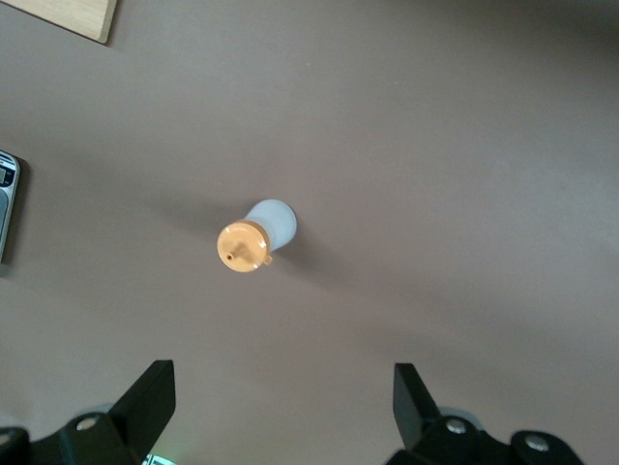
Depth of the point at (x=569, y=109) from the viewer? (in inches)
Approximately 18.6 inches.
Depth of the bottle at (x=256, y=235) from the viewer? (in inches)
Approximately 15.3 inches.
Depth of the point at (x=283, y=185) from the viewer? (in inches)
Approximately 21.0 inches.
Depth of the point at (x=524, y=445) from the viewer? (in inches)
Approximately 3.7 inches.
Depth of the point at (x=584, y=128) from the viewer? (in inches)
Approximately 18.7 inches.
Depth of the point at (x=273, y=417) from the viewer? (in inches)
Approximately 23.9 inches.
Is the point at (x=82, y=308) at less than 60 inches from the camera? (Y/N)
Y.
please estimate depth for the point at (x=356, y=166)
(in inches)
Approximately 20.3 inches.
